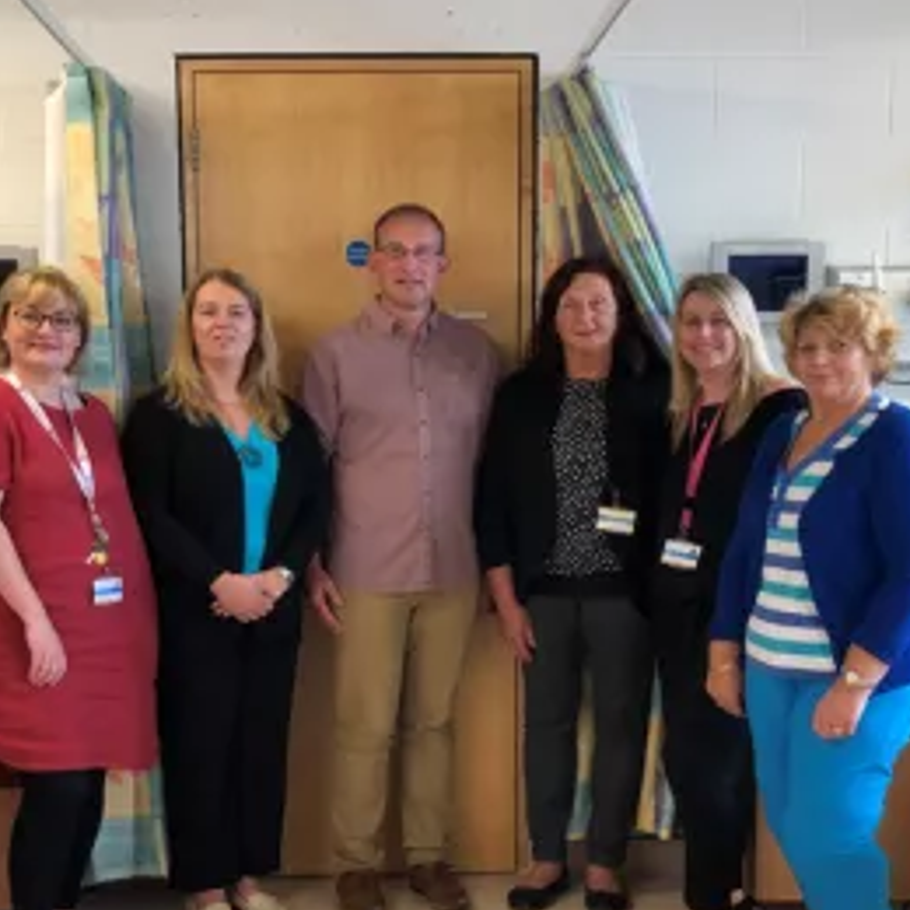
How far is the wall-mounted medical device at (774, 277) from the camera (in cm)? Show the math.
Edges: (709, 267), (825, 267)
Actual span ≈ 29.8 cm
Apparent span = 825 - 709 = 116 px
Focal length ≈ 1430 px
Depth = focal length * actual span / apparent span = 1430 * 29.8 / 116 = 367.4 cm
